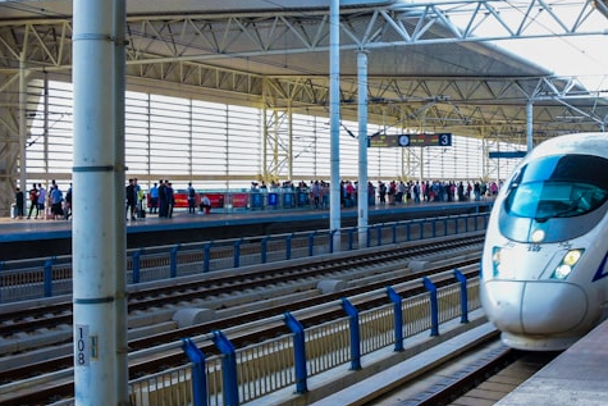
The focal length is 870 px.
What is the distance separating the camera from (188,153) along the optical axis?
154 feet

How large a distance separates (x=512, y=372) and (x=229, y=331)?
5.38 metres

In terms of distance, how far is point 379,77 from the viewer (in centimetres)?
4505

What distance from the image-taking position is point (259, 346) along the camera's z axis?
10162 mm

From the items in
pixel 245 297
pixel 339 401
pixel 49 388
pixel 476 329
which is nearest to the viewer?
pixel 339 401

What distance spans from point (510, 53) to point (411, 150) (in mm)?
32777

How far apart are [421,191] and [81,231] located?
186 feet

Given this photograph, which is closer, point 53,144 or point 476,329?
point 476,329

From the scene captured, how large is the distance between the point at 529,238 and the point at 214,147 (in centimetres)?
3936

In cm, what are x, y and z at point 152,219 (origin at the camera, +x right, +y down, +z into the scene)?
(-548, 59, 3287)

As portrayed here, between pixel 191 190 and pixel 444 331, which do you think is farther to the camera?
pixel 191 190

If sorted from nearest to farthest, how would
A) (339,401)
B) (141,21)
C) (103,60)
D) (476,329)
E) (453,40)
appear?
(103,60)
(339,401)
(476,329)
(453,40)
(141,21)

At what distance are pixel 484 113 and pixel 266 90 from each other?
18.1m

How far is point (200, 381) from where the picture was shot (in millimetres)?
8533

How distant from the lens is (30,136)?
38.7 metres

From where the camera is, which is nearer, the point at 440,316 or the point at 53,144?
the point at 440,316

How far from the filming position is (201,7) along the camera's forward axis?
31.1 meters

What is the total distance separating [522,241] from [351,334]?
2504 mm

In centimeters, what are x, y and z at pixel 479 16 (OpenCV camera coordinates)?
(566, -604, 2754)

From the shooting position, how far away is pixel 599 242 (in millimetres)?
10504

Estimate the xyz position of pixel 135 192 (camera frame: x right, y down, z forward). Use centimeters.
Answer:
(-595, -39, 3192)

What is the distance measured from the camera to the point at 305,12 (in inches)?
1200

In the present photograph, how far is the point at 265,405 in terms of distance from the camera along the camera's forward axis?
32.4 feet
